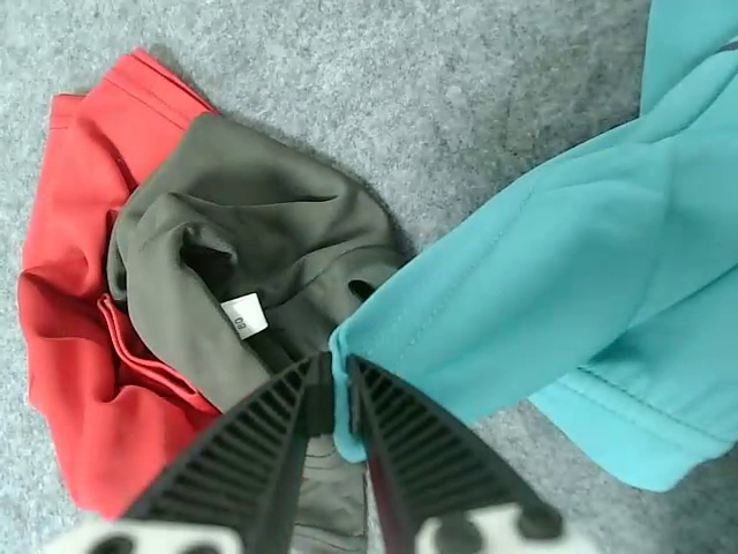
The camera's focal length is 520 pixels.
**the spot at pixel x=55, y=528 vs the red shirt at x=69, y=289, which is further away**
spot at pixel x=55, y=528

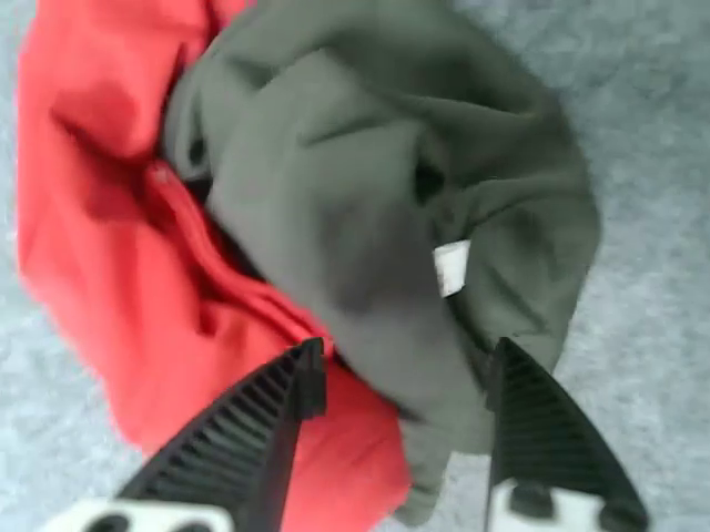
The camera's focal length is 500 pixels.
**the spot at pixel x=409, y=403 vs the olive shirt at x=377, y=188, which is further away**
spot at pixel x=409, y=403

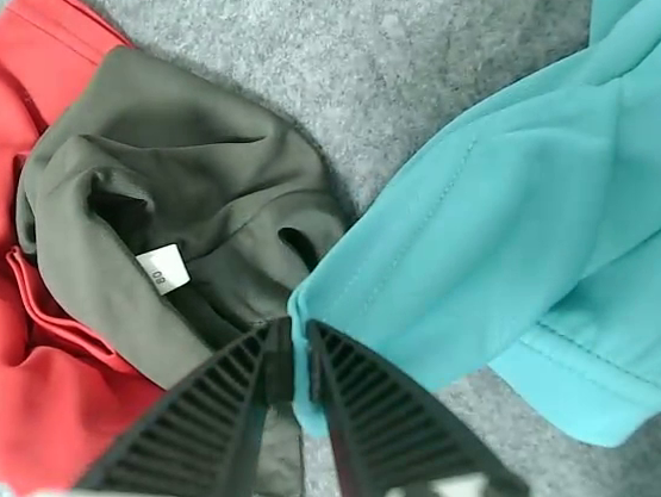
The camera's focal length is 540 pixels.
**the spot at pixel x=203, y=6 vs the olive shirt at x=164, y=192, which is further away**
spot at pixel x=203, y=6

